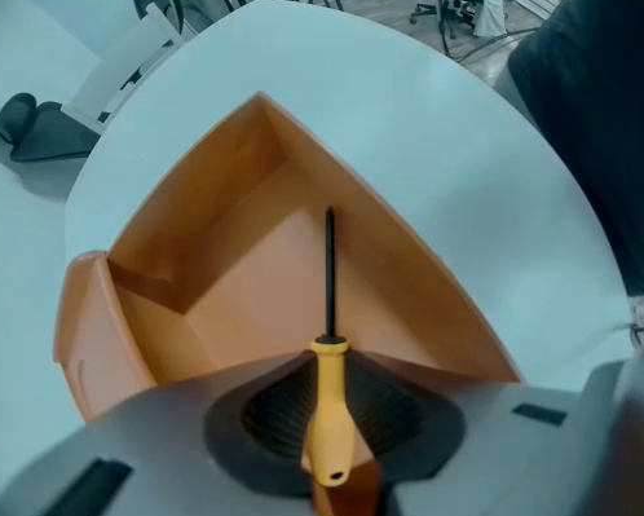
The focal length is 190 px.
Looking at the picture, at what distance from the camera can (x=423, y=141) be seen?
4.42 inches

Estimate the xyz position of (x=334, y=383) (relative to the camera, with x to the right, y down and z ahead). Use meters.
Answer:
(0.006, 0.070, 0.098)

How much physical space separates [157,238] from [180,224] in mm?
17

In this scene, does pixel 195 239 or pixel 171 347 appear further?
pixel 195 239

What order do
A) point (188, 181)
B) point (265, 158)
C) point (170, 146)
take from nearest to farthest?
point (188, 181) < point (265, 158) < point (170, 146)

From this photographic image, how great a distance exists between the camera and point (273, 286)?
118mm

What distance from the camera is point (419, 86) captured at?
0.116m

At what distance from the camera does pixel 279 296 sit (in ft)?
0.385

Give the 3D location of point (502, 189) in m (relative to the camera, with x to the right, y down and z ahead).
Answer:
(0.123, -0.047, 0.099)

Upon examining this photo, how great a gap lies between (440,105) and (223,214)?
182 millimetres

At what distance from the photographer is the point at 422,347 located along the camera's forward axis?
0.343 feet

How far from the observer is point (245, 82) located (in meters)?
0.149

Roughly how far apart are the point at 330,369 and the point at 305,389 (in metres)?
0.018

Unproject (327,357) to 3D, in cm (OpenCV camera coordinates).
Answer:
(0.3, 5.5, 10.0)

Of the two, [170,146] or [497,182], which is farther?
[170,146]

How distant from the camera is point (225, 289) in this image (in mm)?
123

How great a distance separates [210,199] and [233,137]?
4.1 cm

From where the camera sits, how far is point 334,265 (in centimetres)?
11.4

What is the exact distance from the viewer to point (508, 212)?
9.7 cm

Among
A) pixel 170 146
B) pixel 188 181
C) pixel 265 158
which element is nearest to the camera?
pixel 188 181

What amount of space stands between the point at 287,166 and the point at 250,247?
0.060 m

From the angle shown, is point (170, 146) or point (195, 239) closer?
point (195, 239)

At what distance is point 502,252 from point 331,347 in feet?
0.400
